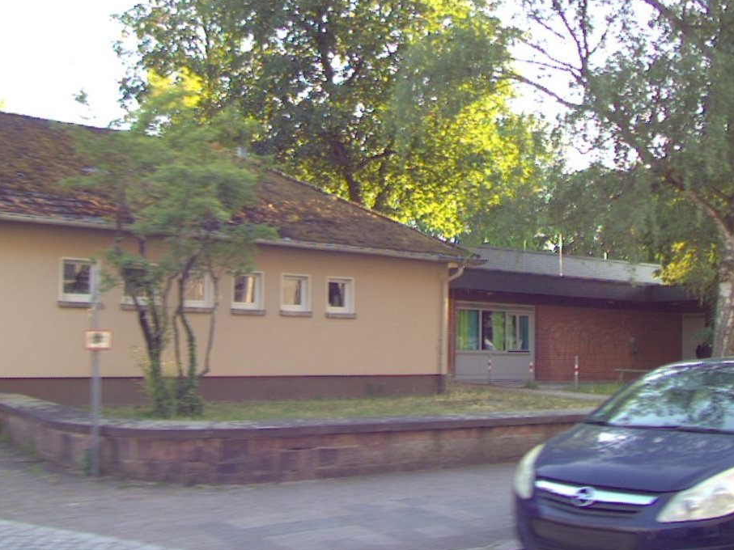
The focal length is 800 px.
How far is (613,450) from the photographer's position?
505 cm

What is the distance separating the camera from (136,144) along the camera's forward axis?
37.2 ft

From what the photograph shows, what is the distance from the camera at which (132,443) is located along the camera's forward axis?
751 cm

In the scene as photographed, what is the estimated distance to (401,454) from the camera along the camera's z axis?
8.90m

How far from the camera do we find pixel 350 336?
1826 cm

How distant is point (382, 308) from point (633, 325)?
19937 millimetres

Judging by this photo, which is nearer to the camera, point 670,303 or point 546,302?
point 546,302

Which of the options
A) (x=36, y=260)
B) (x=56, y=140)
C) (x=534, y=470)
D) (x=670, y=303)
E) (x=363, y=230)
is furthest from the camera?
(x=670, y=303)

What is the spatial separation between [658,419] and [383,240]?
13116 mm

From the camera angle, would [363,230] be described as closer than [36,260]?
No

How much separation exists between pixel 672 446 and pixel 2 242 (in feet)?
38.9

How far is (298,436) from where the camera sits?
8.00 metres

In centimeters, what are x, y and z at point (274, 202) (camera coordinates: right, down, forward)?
(-215, -159, 1821)

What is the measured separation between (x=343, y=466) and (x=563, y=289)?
962 inches

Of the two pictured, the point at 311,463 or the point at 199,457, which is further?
the point at 311,463

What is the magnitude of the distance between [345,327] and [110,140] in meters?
8.22

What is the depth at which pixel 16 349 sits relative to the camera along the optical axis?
1340 cm

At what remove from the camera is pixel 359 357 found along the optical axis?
18382 millimetres

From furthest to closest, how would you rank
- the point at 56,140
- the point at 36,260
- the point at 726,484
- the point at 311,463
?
the point at 56,140 > the point at 36,260 > the point at 311,463 > the point at 726,484

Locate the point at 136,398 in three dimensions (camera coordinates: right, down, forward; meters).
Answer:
(-4.38, 2.24, 14.58)

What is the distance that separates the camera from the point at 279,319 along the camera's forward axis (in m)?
17.1

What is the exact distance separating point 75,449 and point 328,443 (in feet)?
8.57

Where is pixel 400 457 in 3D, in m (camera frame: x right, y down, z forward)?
(0.35, 1.94, 8.86)
